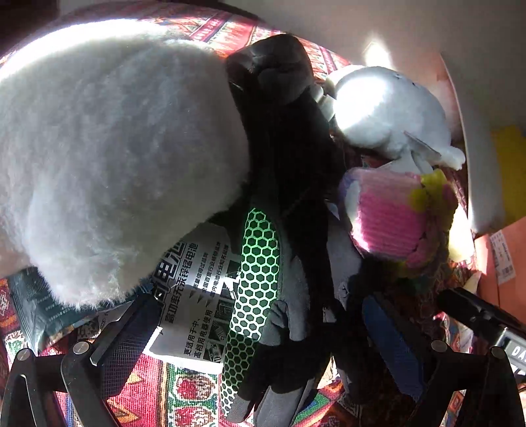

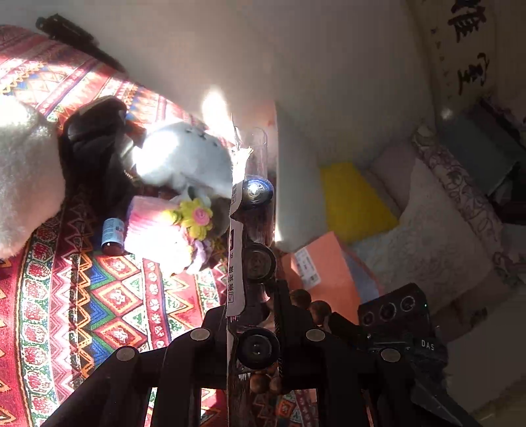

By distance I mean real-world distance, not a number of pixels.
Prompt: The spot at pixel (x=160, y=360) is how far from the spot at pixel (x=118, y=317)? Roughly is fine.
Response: 17 cm

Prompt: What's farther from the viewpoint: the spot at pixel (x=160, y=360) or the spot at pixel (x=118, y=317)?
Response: The spot at pixel (x=118, y=317)

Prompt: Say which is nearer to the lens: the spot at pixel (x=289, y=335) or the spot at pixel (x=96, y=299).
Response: The spot at pixel (x=289, y=335)

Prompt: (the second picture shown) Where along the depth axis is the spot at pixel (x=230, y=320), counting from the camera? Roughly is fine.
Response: 8 cm

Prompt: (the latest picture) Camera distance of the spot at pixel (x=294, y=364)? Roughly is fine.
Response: 6 cm

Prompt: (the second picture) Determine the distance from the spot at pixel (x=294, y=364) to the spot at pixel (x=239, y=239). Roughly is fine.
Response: 6 cm

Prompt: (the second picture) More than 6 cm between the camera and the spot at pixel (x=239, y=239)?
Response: Yes

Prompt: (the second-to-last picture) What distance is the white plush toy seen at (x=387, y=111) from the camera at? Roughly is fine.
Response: 12 cm

